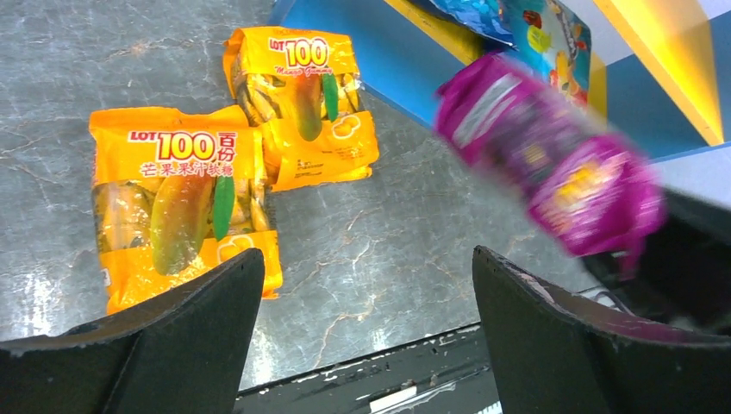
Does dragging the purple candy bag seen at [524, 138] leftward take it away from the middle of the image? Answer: no
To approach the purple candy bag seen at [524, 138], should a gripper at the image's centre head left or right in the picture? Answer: right
